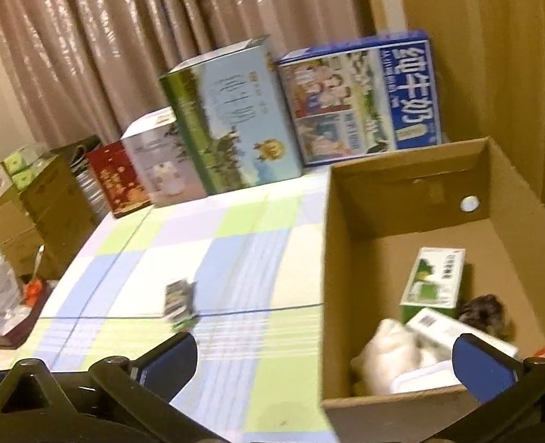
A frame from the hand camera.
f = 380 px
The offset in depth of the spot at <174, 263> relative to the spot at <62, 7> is -0.773 metres.
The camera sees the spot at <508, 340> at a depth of 0.346 metres.
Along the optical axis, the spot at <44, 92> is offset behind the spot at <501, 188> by 1.345 metres.
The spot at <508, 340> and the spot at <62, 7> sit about 2.008 metres from each other.
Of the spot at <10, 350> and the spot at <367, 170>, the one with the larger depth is the spot at <10, 350>.
